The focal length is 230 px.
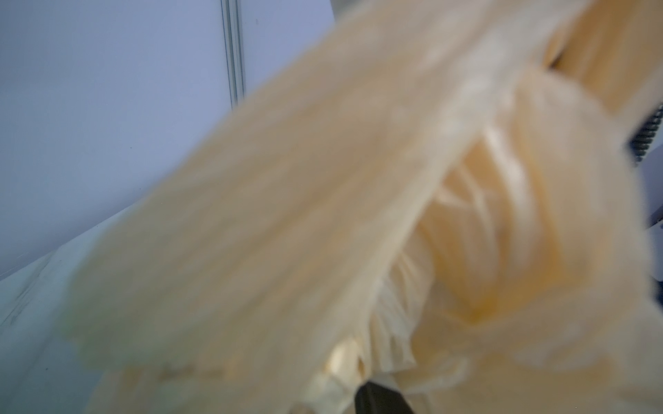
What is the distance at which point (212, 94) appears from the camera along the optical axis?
22.70 inches

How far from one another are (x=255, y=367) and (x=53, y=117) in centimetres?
42.3

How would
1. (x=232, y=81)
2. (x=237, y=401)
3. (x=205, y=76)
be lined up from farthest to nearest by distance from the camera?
(x=232, y=81)
(x=205, y=76)
(x=237, y=401)

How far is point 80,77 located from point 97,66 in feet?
0.092

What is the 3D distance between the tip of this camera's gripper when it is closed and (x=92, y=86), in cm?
49.0

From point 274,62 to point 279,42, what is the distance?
44mm

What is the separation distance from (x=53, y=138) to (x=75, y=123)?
0.034 meters

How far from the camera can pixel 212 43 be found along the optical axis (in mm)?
537

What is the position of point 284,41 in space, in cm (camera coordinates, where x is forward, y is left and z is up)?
(54.9, 9.8, 35.9)

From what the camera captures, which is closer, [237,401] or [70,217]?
[237,401]

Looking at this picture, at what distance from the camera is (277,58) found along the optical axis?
1.877ft

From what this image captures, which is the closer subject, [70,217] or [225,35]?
[70,217]

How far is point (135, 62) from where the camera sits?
400 mm

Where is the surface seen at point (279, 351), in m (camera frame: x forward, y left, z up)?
(0.076, 0.015, -0.045)

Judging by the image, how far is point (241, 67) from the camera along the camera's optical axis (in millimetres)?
603

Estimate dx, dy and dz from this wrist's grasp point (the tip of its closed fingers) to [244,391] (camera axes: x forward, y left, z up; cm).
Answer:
(7.0, 5.7, -7.3)

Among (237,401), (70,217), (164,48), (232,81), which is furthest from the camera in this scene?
(232,81)

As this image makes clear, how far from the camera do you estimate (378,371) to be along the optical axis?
0.070 m

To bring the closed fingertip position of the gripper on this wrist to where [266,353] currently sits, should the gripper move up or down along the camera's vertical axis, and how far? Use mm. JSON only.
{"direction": "down", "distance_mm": 51}

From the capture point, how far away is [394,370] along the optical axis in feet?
0.253

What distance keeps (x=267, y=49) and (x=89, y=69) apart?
0.348 metres

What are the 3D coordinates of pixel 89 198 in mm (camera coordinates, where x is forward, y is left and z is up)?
(385, 391, 9)

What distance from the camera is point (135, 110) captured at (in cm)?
41.9

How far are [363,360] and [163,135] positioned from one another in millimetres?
563

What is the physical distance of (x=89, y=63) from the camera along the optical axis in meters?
0.343

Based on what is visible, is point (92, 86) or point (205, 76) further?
point (205, 76)
